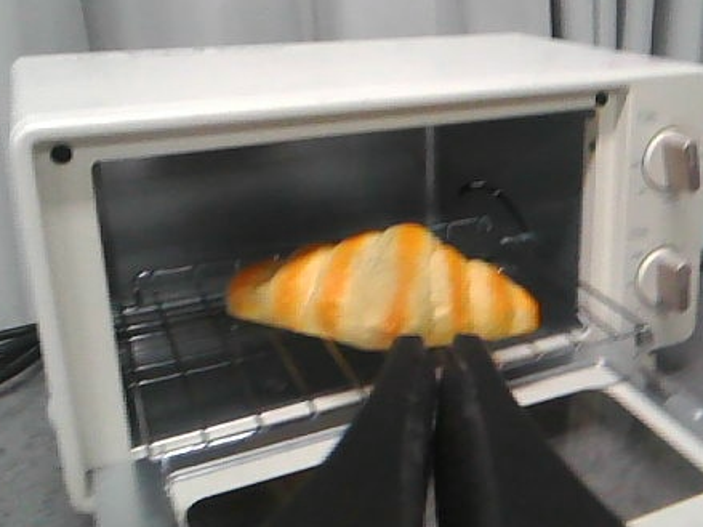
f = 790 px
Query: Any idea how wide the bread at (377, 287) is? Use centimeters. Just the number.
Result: 5.7
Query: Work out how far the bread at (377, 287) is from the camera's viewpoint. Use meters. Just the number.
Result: 0.377
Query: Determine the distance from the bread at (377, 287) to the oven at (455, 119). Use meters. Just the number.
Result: 0.089
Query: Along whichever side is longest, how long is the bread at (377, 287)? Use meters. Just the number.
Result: 0.157
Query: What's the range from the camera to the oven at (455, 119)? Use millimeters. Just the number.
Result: 380
